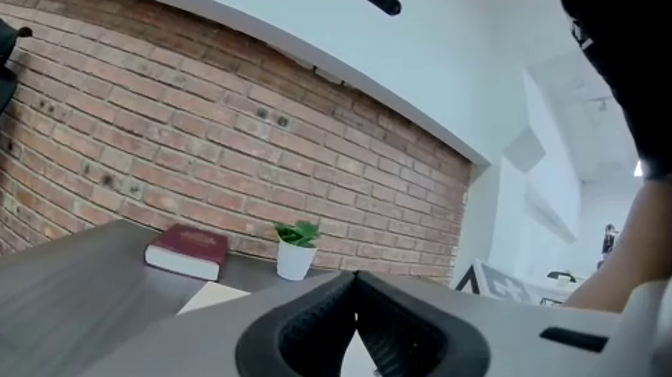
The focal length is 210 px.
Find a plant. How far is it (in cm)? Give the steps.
Position in the image: (304, 233)
Edge pixels: (277, 234), (319, 234)
Apparent size = 319 - 277 = 42 px
Real size ≈ 12.0 cm
Distance = focal length × real size / apparent size = 210 × 12.0 / 42 = 60.0 cm
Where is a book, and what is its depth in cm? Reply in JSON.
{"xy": [186, 250], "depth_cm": 35.6}
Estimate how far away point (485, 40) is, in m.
1.205
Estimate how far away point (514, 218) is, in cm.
110.3
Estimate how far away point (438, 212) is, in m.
1.030
